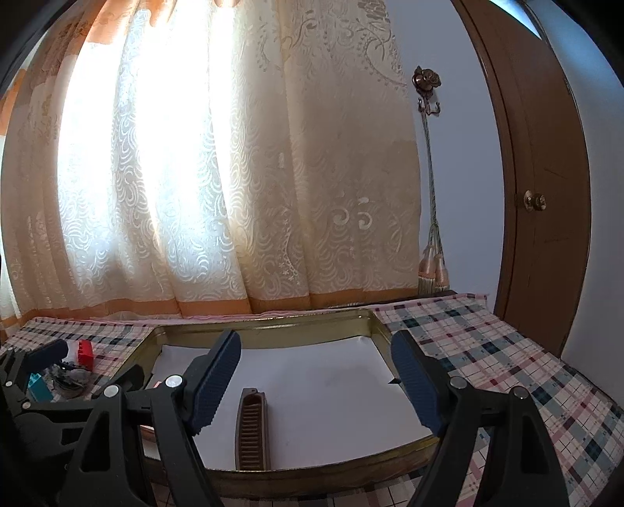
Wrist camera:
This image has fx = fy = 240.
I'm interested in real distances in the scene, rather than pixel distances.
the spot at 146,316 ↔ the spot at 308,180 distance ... 399 millimetres
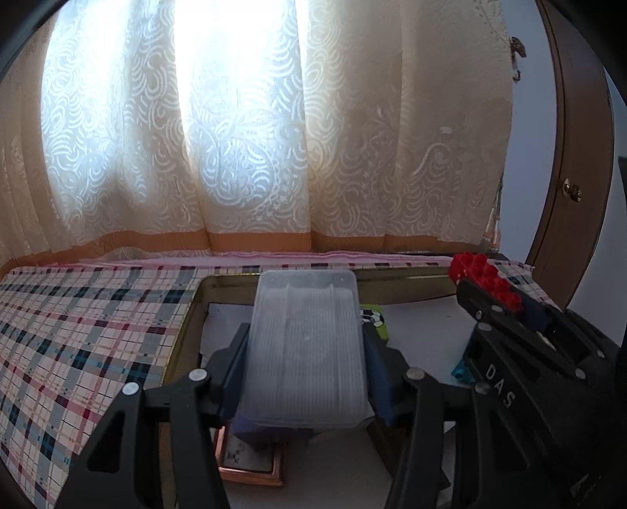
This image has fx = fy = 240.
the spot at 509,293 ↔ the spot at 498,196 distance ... 376 millimetres
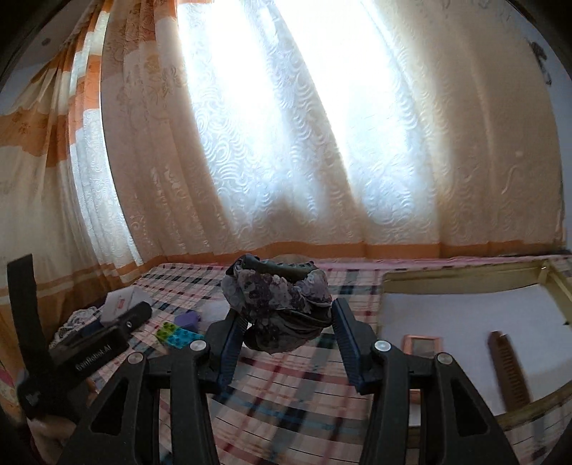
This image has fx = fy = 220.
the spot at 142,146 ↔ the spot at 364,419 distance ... 704 millimetres
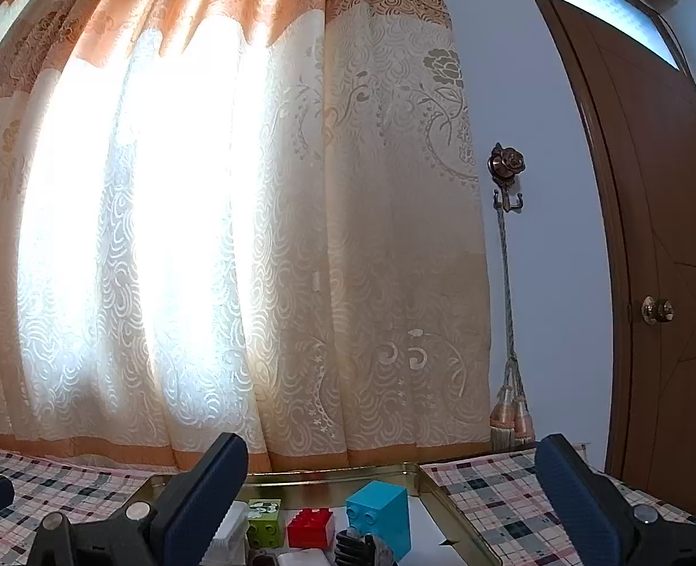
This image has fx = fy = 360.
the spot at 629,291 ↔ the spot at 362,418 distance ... 600 millimetres
